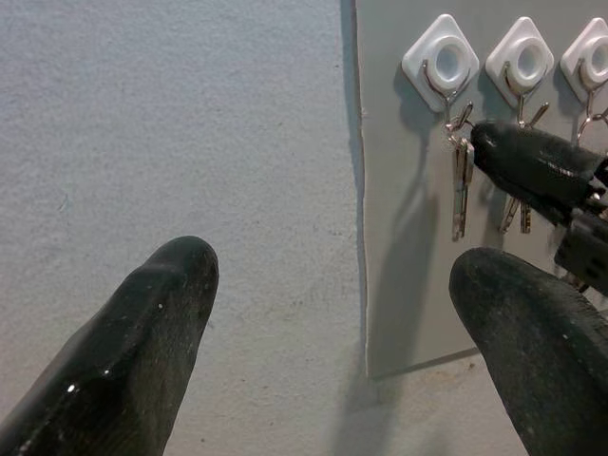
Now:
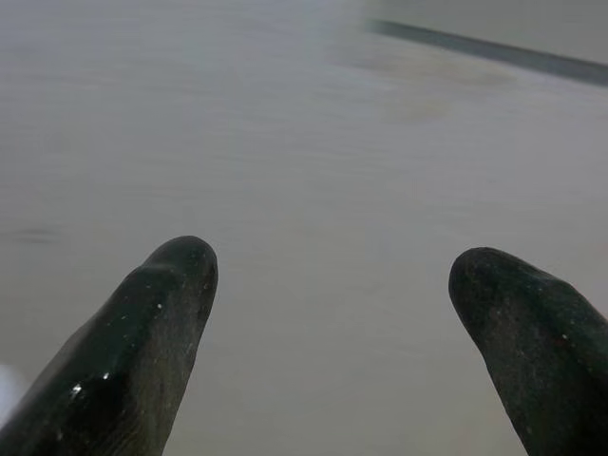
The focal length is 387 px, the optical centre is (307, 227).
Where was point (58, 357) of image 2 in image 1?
on the gripper
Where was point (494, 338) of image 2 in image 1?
on the gripper
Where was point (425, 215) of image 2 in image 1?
out of view
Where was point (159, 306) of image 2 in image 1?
on the gripper
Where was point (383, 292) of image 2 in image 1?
out of view
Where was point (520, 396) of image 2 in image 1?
on the gripper
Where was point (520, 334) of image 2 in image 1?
on the gripper
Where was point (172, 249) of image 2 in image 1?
on the gripper
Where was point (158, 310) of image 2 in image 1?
on the gripper
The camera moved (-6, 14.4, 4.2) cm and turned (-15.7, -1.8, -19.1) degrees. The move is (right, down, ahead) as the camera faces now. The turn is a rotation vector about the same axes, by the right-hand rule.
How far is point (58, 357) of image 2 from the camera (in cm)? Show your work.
Match in image 1: it moves with the camera, so can't triangulate
Estimated depth: about 5.8 cm
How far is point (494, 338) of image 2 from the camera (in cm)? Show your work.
Match in image 1: it moves with the camera, so can't triangulate
Estimated depth: about 8.2 cm
